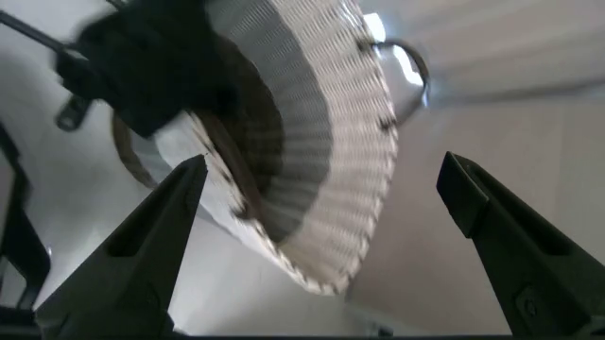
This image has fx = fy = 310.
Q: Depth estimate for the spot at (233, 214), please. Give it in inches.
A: 13.4 in
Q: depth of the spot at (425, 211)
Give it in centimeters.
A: 104.4 cm
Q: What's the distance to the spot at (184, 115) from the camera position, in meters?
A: 0.280 m
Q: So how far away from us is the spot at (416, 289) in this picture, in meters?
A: 0.987 m
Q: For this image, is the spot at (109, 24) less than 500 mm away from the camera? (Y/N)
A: Y
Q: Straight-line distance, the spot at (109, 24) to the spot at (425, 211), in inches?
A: 40.3 in
